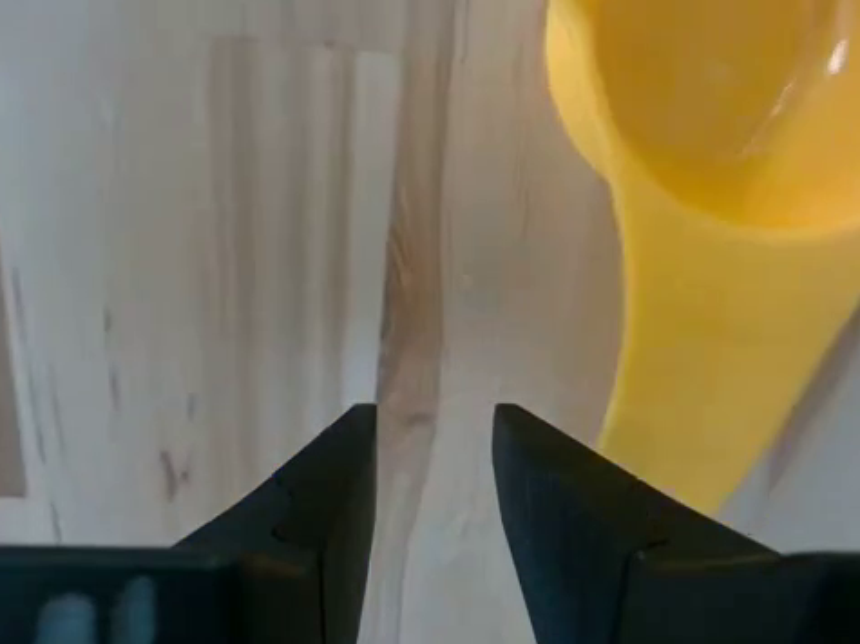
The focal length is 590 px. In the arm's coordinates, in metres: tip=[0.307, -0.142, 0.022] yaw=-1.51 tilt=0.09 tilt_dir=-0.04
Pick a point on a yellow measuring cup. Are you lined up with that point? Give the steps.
Yellow measuring cup: pixel (761, 114)
Where the gripper would land: (430, 372)
Error right in the picture: about 0.071 m
Error up in the picture: about 0.060 m
Picture right, in the arm's axes = (cos(yaw), sin(yaw)) = (cos(-1.51), sin(-1.51)) = (0.061, -0.998)
Picture up, in the arm's axes = (-sin(yaw), cos(yaw)) = (0.998, 0.061)
Move = error right * picture right + error up * picture up = 0.071 * (0.061, -0.998) + 0.060 * (0.998, 0.061) = (0.064, -0.067) m
Goal = tip + move = (0.307, -0.142) + (0.064, -0.067) = (0.371, -0.209) m
Distance to move = sqrt(0.064^2 + (-0.067)^2) = 0.093 m
Lined up (within 0.02 m)? 0.093 >= 0.02, so no
